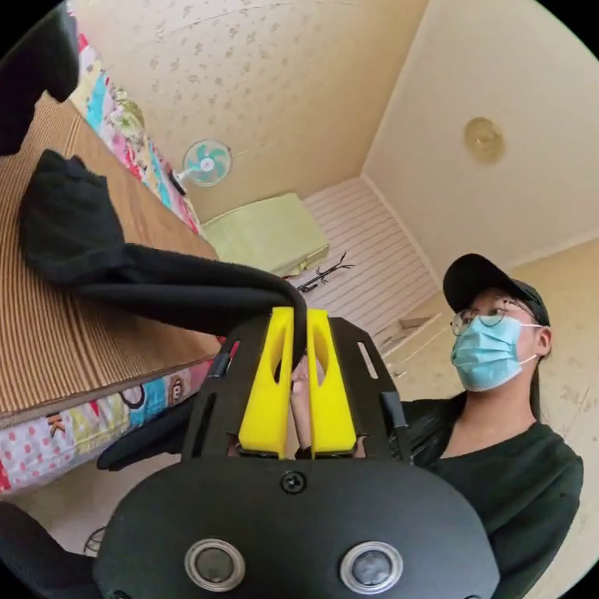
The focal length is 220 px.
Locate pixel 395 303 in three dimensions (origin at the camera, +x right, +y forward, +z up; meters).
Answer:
(1.384, 2.952, -0.050)

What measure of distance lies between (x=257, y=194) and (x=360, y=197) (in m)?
1.631

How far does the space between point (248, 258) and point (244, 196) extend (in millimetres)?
716

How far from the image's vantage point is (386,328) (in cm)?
289.4

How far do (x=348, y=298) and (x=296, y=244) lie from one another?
101.9 cm

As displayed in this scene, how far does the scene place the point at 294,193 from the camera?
2.761 meters

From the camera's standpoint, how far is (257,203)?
2.467m

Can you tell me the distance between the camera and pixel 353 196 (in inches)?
122.02

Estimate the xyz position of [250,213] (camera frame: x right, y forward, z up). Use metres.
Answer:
(-0.576, 2.425, 1.005)

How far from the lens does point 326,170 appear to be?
104.45 inches

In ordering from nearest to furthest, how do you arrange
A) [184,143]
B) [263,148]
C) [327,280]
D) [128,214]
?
[128,214] < [184,143] < [263,148] < [327,280]

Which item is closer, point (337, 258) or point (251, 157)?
point (251, 157)

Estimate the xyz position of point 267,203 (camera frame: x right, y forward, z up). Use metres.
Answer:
(-0.392, 2.505, 1.172)

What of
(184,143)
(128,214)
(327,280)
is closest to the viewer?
(128,214)

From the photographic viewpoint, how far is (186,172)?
1376 mm

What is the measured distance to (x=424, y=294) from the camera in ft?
9.838

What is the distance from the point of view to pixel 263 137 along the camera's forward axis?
1.686 m

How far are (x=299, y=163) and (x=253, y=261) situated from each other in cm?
125.9

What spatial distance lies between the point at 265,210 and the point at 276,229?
0.289 meters

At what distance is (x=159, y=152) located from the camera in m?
1.196

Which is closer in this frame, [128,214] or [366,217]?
[128,214]

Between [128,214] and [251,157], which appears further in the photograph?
[251,157]

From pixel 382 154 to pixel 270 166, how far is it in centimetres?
160.9
